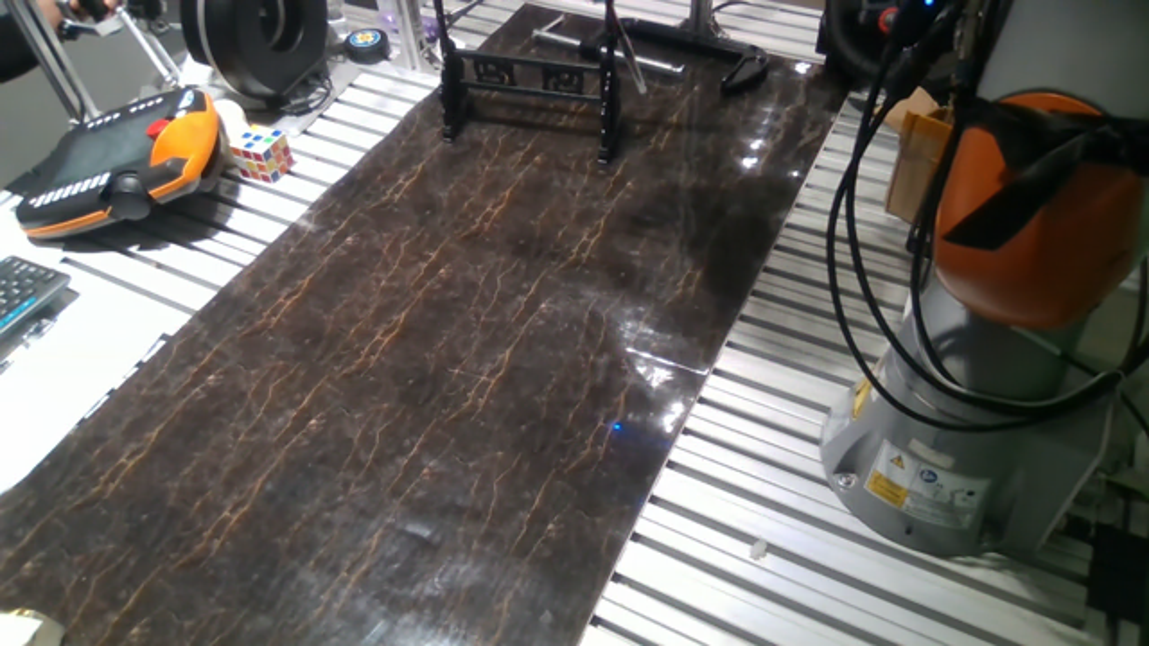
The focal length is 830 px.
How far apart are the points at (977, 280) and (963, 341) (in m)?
0.06
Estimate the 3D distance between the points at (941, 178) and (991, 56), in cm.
7.8
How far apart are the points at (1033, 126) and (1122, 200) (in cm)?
6.2
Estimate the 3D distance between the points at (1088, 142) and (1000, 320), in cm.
11.7
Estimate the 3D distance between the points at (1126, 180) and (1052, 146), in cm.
4.1
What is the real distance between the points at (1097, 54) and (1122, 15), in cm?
2.1
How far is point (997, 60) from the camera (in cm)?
48.5
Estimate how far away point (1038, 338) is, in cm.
51.1
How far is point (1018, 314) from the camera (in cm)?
50.5
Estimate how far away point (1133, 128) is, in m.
0.44
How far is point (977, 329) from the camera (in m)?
0.53
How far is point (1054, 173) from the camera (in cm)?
46.4
